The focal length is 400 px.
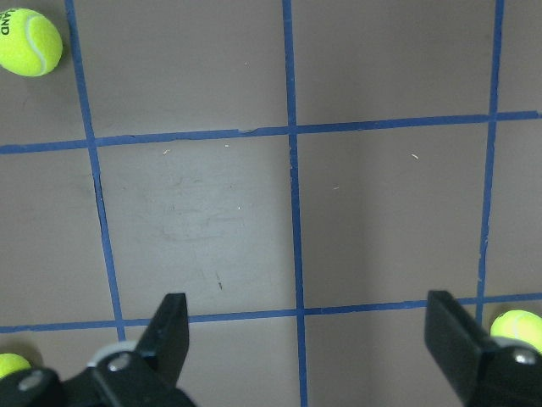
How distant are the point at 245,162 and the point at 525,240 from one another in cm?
37.3

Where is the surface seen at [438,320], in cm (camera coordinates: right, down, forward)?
(5.4, 4.0, 13.2)

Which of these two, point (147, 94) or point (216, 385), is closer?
point (147, 94)

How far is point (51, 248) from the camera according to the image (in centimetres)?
49.7

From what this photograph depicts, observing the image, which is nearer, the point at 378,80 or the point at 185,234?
the point at 378,80

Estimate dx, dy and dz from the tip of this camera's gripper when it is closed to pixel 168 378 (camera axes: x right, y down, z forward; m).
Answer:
(-0.044, 0.013, -0.043)

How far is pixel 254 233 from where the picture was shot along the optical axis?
498 mm

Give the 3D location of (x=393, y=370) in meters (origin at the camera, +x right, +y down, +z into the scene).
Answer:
(0.160, 0.233, 0.548)

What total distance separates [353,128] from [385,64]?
80 mm

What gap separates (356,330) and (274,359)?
0.118 m

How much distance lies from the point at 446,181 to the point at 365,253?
0.134 metres

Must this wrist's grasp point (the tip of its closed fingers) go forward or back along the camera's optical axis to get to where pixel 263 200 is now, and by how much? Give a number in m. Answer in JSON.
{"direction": "forward", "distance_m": 0.330}

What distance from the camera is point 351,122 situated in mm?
470

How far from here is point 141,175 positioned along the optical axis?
47.8cm

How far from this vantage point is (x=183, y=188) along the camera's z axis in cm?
48.3

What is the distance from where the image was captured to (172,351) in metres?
0.123

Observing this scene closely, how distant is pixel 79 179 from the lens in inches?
18.80

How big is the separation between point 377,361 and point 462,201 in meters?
0.245

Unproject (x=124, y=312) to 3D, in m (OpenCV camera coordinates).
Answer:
(-0.201, 0.145, 0.519)

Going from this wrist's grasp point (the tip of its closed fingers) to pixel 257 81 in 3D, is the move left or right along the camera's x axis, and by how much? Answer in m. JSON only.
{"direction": "left", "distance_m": 0.036}

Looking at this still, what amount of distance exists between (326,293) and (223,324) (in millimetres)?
143

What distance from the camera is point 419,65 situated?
17.97 inches

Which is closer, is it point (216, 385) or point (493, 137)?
point (493, 137)

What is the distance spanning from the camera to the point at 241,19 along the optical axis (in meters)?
0.441

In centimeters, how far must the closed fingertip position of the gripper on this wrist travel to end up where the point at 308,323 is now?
39.0
